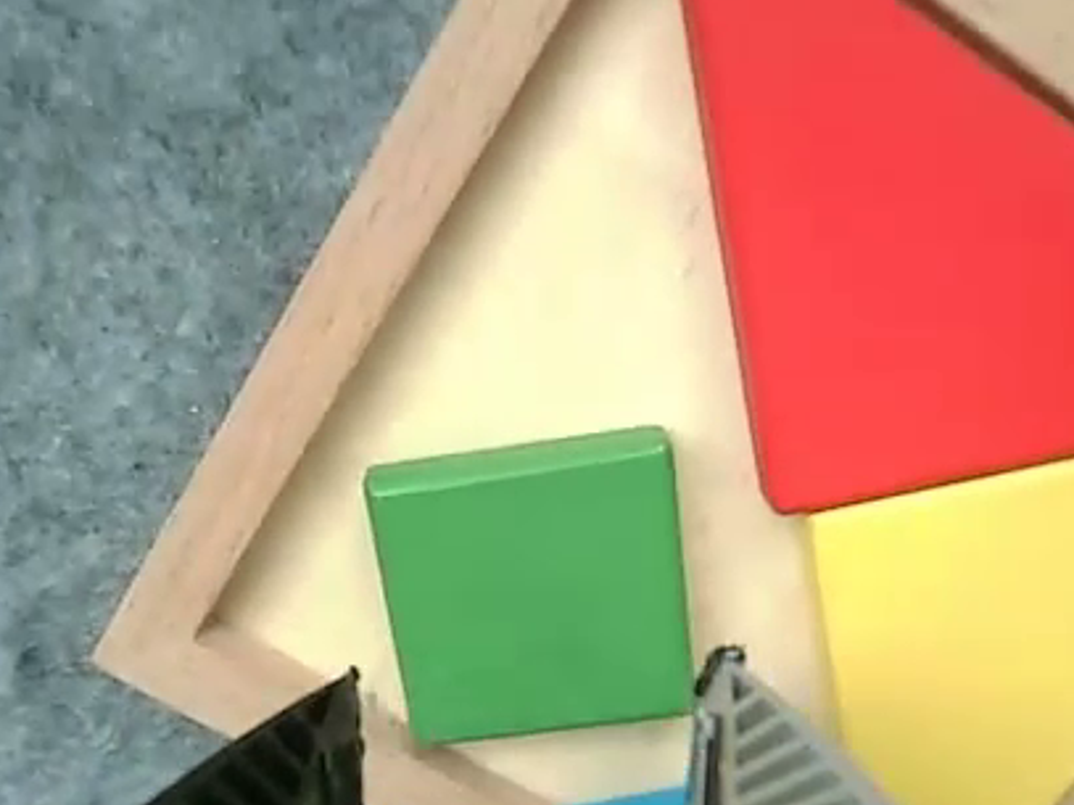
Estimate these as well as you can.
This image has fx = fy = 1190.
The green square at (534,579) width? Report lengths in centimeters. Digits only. 3.5
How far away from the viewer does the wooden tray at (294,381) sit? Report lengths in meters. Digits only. 0.135
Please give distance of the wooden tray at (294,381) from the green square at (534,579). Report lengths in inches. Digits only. 1.4
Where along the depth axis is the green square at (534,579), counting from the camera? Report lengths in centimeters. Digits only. 13.8
